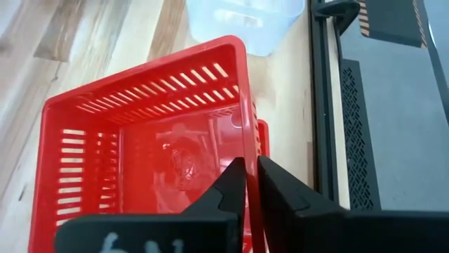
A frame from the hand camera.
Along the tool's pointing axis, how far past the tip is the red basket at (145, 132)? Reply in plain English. That'd be 8.3 cm.
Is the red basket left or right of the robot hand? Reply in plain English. I'm going with left.
